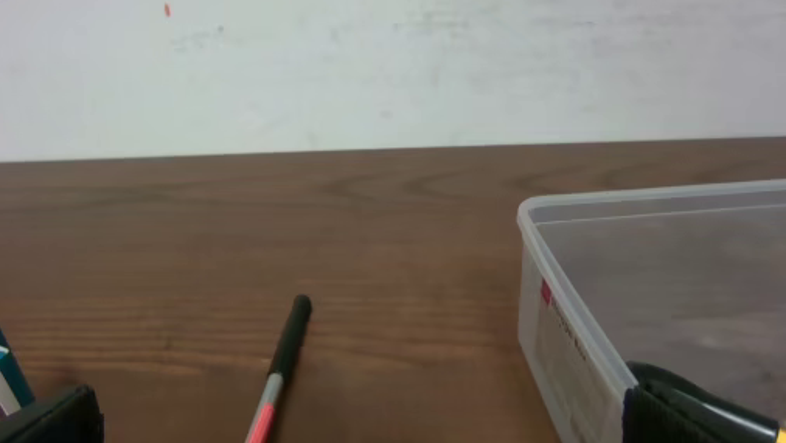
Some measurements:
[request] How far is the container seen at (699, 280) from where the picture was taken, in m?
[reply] 0.359 m
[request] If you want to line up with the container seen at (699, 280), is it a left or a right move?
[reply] right
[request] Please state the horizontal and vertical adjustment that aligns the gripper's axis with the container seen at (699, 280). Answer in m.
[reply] right 0.233 m; down 0.119 m
